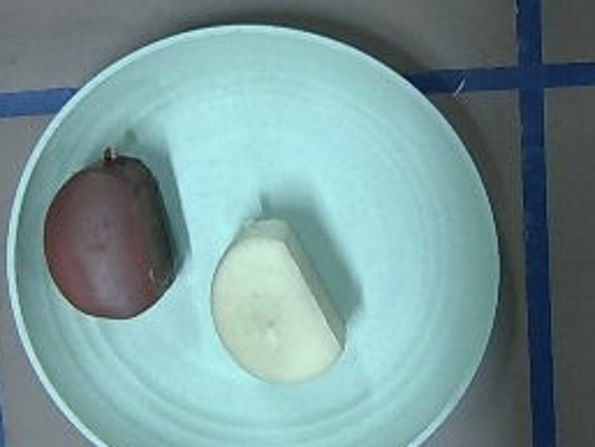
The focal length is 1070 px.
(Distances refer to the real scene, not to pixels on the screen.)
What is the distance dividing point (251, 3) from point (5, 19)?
0.104 metres

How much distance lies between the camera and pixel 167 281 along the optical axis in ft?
1.498

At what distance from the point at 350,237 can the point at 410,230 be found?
26 mm

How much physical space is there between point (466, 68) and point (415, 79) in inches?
0.87

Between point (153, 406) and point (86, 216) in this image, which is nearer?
point (86, 216)

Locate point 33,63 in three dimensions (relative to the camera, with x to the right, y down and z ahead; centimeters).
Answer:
(-11.1, -6.8, 46.3)

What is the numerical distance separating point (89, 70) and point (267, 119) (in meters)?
0.078

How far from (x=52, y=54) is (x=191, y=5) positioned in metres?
0.063

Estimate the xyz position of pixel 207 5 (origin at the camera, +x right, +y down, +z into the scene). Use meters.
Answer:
(-0.038, -0.091, 0.448)

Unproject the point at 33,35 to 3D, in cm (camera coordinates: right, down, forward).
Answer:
(-11.1, -8.0, 46.0)

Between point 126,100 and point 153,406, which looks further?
point 153,406

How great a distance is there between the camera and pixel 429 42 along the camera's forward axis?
440mm

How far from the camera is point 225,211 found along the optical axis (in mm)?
466

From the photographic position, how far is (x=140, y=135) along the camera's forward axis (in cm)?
46.1

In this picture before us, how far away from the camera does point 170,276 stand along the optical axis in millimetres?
461

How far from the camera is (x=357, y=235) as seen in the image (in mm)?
462

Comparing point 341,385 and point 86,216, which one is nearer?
point 86,216

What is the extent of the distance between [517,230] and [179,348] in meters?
0.155

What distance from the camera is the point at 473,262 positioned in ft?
1.456

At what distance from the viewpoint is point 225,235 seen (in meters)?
0.468

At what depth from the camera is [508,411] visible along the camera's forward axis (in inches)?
18.69
